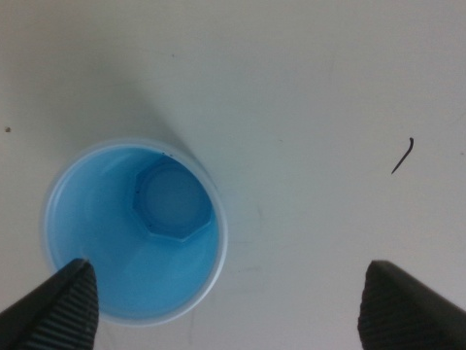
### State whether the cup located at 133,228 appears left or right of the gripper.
left

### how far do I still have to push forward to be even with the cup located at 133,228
111 mm

